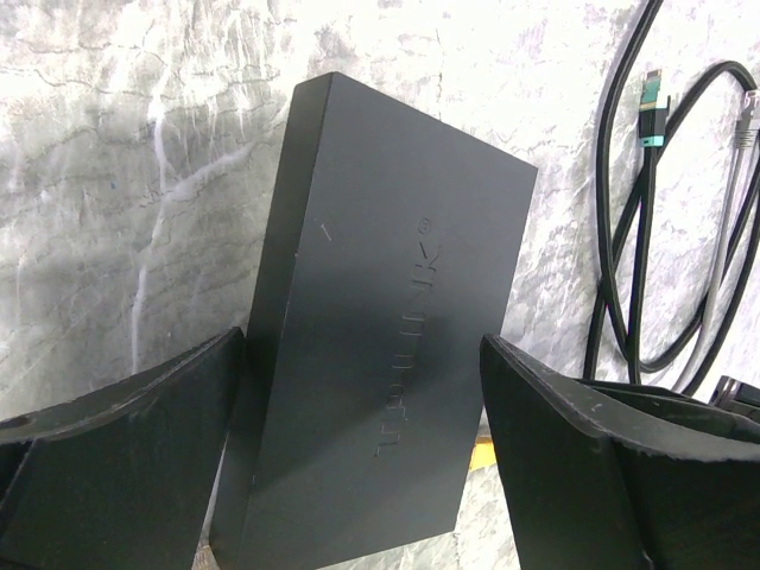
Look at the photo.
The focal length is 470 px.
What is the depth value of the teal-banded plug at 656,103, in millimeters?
263 millimeters.
